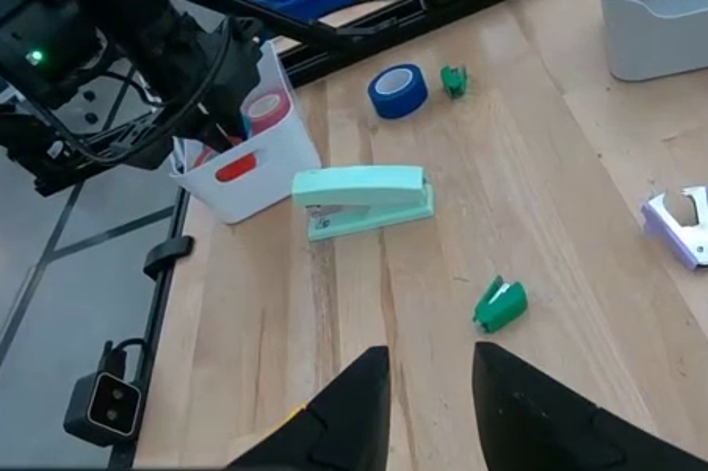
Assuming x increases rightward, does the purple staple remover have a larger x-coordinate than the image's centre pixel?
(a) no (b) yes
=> (b)
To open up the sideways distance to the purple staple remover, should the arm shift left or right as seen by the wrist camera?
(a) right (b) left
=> (b)
